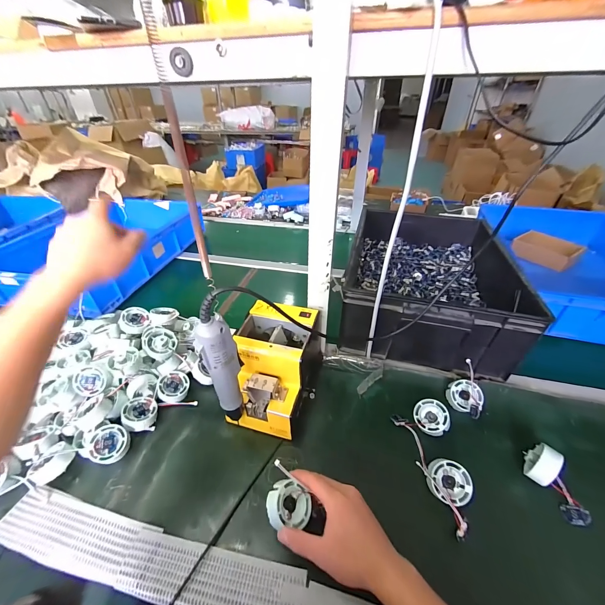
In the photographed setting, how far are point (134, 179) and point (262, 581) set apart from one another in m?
1.63

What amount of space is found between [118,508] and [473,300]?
809 millimetres

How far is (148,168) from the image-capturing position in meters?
1.40

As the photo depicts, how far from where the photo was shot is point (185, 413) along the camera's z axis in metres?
0.52

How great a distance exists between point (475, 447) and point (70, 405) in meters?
0.70

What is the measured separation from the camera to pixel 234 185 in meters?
2.50

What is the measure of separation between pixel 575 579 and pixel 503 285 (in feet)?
1.56

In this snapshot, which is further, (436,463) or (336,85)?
(436,463)

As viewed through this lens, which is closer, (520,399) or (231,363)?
(231,363)

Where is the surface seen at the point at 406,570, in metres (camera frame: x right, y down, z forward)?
(0.111, 0.287, 0.301)

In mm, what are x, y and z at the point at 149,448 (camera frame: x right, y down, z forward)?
(-256, 246, 471)

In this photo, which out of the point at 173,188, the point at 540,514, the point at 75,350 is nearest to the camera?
the point at 540,514

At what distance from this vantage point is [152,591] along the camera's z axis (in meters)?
0.33

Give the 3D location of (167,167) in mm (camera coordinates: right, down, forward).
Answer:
(-1021, -1021, 2119)

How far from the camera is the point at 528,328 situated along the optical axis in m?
0.47

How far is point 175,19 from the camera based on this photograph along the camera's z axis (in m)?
0.40

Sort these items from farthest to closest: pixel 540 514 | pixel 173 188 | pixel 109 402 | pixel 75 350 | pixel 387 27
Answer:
pixel 173 188 → pixel 75 350 → pixel 109 402 → pixel 540 514 → pixel 387 27

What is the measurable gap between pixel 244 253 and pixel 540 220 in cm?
120.4

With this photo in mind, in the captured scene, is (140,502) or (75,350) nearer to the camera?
(140,502)

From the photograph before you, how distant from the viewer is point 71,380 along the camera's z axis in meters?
0.50

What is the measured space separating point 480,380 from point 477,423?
3.58 inches

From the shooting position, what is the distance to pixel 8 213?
4.128 ft

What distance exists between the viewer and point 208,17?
0.41 metres
